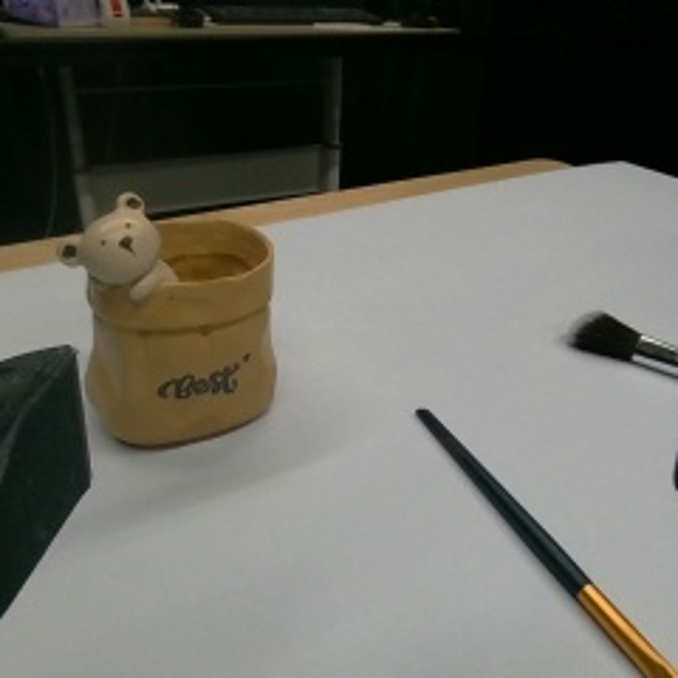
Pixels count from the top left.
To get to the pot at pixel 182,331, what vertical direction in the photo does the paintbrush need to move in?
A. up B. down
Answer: A
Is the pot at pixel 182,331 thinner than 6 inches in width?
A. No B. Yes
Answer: B
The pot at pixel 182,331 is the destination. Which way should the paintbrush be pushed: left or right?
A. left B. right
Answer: A
